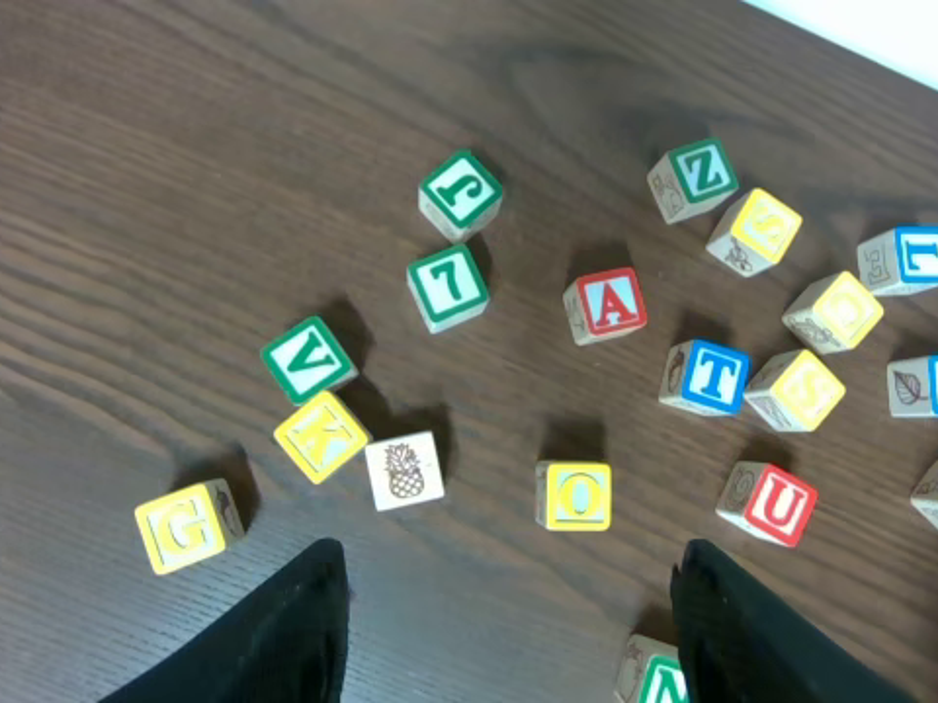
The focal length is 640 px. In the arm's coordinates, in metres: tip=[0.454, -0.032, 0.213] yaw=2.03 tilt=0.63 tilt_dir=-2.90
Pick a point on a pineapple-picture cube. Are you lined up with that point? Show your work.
Pineapple-picture cube: pixel (405, 467)
Spot straight below the gripper: (435, 494)
Error right in the image ≈ -0.013 m
Error up in the image ≈ 0.011 m
Image right, in the arm's axes = (cos(yaw), sin(yaw)) = (cos(2.03), sin(2.03)) = (-0.443, 0.896)
Image up, in the arm's axes = (-sin(yaw), cos(yaw)) = (-0.896, -0.443)
Move = error right × image right + error up × image up = -0.013 × (-0.443, 0.896) + 0.011 × (-0.896, -0.443) = (-0.004, -0.017) m
Target = tip + move = (0.454, -0.032) + (-0.004, -0.017) = (0.450, -0.049) m
Length of the move = √((-0.004)² + (-0.017)²) = 0.017 m
Lined up (within 0.02 m)? 0.017 < 0.02, so yes
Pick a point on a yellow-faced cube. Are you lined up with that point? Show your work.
Yellow-faced cube: pixel (321, 436)
Spot straight below the gripper: (435, 494)
Error right in the image ≈ -0.050 m
Error up in the image ≈ 0.025 m
Image right, in the arm's axes = (cos(yaw), sin(yaw)) = (cos(2.03), sin(2.03)) = (-0.443, 0.896)
Image up, in the arm's axes = (-sin(yaw), cos(yaw)) = (-0.896, -0.443)
Move = error right × image right + error up × image up = -0.050 × (-0.443, 0.896) + 0.025 × (-0.896, -0.443) = (0.000, -0.056) m
Target = tip + move = (0.454, -0.032) + (0.000, -0.056) = (0.454, -0.088) m
Length of the move = √(0.000² + (-0.056)²) = 0.056 m
Lined up (within 0.02 m)? 0.056 ≥ 0.02, so no
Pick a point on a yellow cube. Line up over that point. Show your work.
Yellow cube: pixel (835, 313)
Spot straight below the gripper: (435, 494)
Error right in the image ≈ 0.196 m
Error up in the image ≈ 0.088 m
Image right, in the arm's axes = (cos(yaw), sin(yaw)) = (cos(2.03), sin(2.03)) = (-0.443, 0.896)
Image up, in the arm's axes = (-sin(yaw), cos(yaw)) = (-0.896, -0.443)
Move = error right × image right + error up × image up = 0.196 × (-0.443, 0.896) + 0.088 × (-0.896, -0.443) = (-0.166, 0.137) m
Target = tip + move = (0.454, -0.032) + (-0.166, 0.137) = (0.288, 0.105) m
Length of the move = √((-0.166)² + 0.137²) = 0.215 m
Already lined up (within 0.02 m)? 0.215 ≥ 0.02, so no
